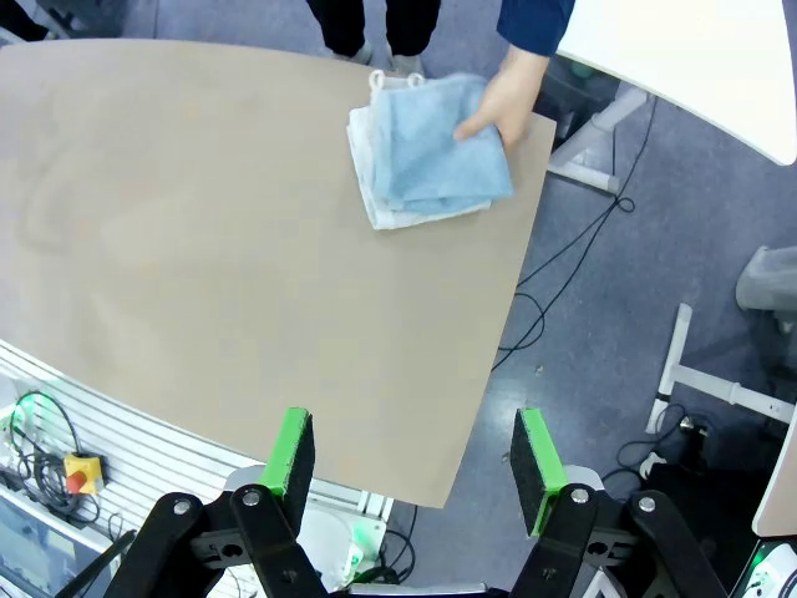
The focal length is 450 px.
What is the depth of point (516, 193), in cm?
60.7
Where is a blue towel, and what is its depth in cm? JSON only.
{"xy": [427, 173], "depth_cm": 53.2}
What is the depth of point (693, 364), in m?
1.50
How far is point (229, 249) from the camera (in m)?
0.61
